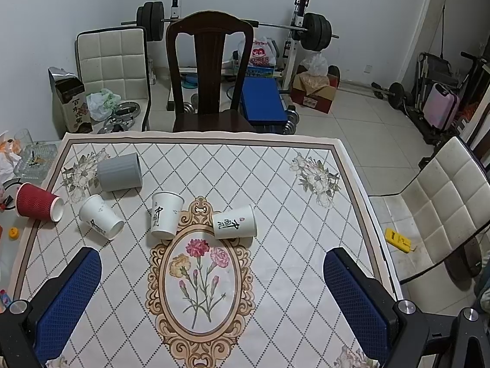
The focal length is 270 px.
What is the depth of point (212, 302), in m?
0.49
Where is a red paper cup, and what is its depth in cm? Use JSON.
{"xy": [35, 202], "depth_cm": 53.8}
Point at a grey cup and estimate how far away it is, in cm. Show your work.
Location: (119, 173)
Endpoints: (117, 156), (121, 189)
Span in pixels = √((121 - 117)² + (189 - 156)²) = 33 px
Physical span ≈ 8.1 cm
Depth = focal length · physical span / span in pixels = 270 · 8.1 / 33 = 66.3 cm
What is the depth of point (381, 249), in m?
0.57
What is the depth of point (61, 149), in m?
0.75
